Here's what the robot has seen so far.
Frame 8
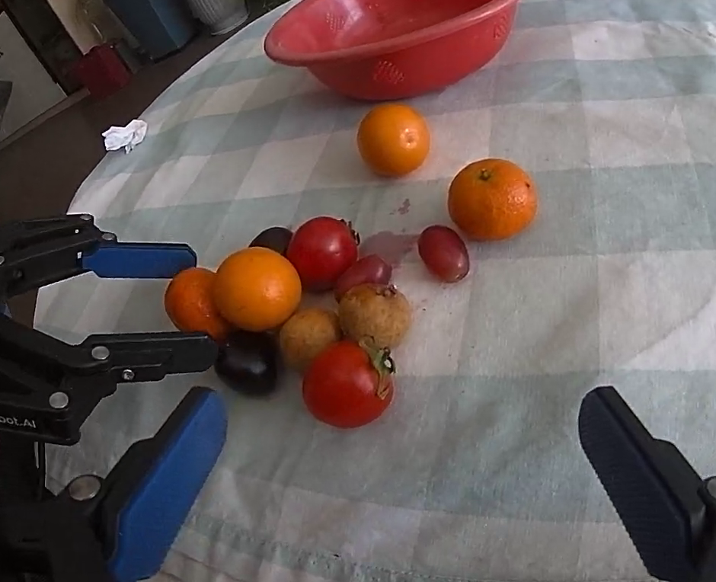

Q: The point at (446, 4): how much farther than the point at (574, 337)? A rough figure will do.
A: I'd say 7 inches.
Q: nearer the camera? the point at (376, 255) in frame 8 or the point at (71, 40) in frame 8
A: Should be the point at (376, 255) in frame 8.
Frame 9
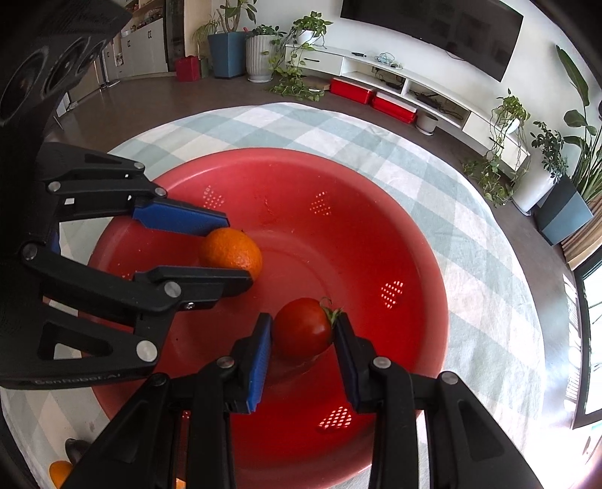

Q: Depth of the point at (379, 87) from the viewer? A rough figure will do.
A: 51 inches, roughly.
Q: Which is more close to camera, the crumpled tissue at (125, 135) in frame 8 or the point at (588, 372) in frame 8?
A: the point at (588, 372) in frame 8
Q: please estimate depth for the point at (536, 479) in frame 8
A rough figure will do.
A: Around 5 inches.
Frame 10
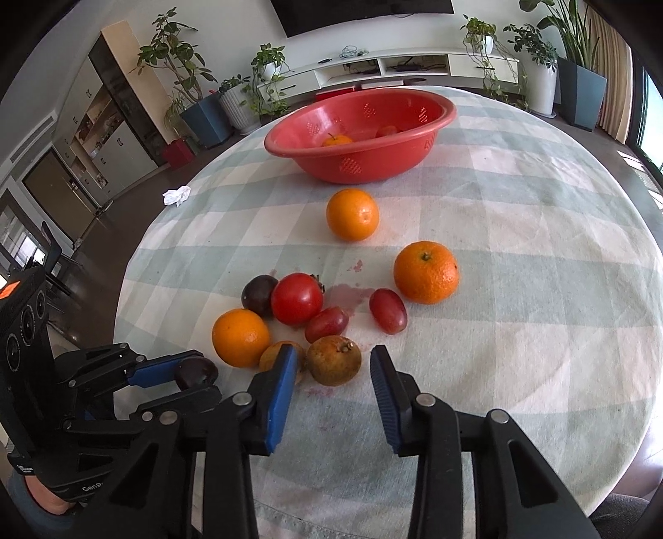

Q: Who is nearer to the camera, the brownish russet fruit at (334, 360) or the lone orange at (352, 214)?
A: That's the brownish russet fruit.
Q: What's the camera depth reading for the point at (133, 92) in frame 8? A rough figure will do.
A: The depth is 87 inches.
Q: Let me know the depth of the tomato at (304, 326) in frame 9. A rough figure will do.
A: Roughly 4 inches.
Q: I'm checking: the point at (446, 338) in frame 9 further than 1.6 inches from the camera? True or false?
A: true
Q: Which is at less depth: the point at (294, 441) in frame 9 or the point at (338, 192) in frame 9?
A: The point at (294, 441) in frame 9, by the look of it.
